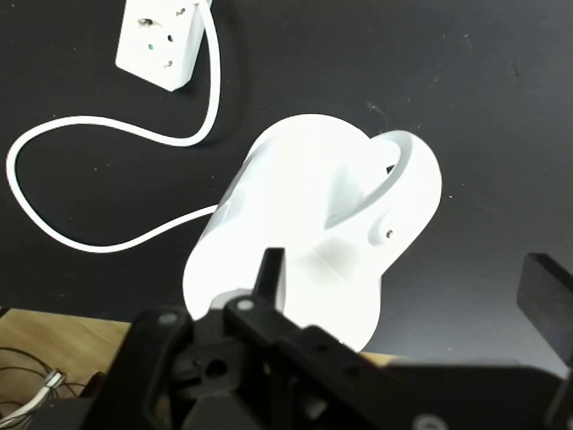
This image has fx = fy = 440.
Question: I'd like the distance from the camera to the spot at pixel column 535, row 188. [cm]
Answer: 38.6 centimetres

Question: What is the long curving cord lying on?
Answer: A dark surface

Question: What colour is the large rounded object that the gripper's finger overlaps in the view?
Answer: White

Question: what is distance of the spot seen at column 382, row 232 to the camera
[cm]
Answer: 25.9 centimetres

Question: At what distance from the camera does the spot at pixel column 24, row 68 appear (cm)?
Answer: 42.0 centimetres

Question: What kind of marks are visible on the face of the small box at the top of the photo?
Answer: Small spots or holes

